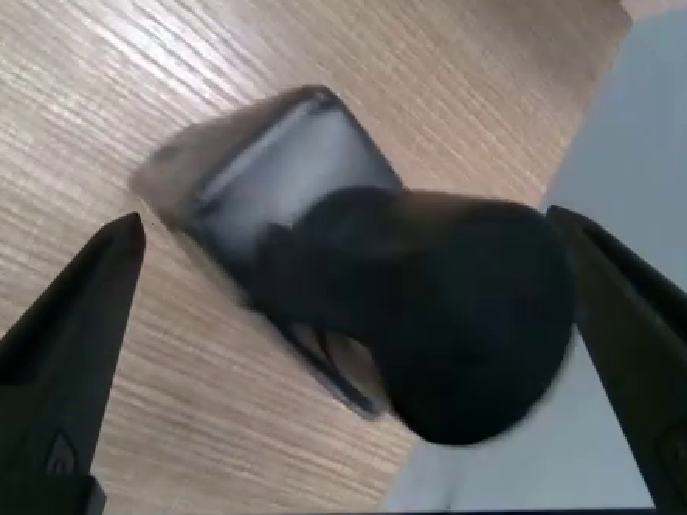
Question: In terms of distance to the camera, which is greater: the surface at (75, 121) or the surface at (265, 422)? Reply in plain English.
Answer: The surface at (265, 422) is deeper.

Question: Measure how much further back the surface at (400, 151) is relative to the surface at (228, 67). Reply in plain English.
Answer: Approximately 3.8 cm.

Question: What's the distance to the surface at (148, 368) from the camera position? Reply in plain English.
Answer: 17.9 cm.

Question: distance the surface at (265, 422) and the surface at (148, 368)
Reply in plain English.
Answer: Estimated: 5.5 cm.

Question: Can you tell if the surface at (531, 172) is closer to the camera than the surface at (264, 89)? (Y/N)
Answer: N

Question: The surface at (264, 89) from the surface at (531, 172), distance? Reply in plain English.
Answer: About 14.0 cm, straight-line.

